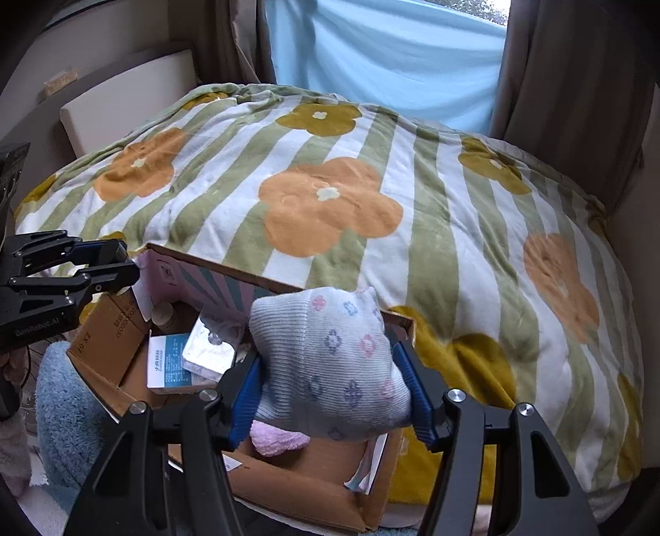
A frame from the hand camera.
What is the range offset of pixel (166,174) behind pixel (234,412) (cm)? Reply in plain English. How much farther pixel (166,174) is than pixel (234,412) from the camera: 43.2 centimetres.
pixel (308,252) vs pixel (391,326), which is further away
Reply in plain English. From the camera's viewpoint, the farther of pixel (308,252) and pixel (391,326) is pixel (308,252).
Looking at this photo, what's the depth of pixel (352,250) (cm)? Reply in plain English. The scene depth at pixel (352,250) is 37.2 centimetres.
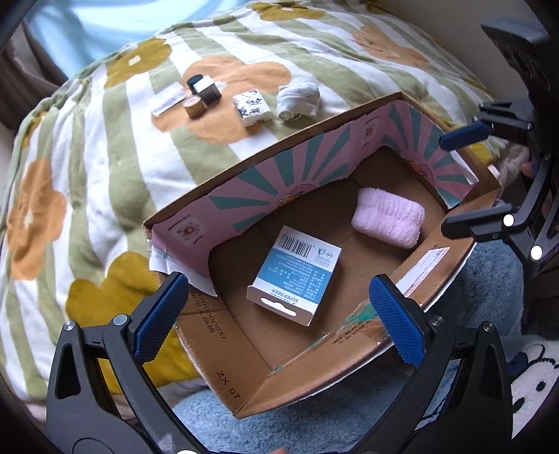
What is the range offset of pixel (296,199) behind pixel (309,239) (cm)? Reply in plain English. How much farther pixel (296,199) is than pixel (309,239) from the camera: 4.1 centimetres.
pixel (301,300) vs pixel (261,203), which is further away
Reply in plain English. From the camera's viewpoint, the farther of pixel (301,300) and pixel (261,203) is pixel (261,203).
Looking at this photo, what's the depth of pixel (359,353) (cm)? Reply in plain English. The scene depth at pixel (359,353) is 10.6 centimetres.
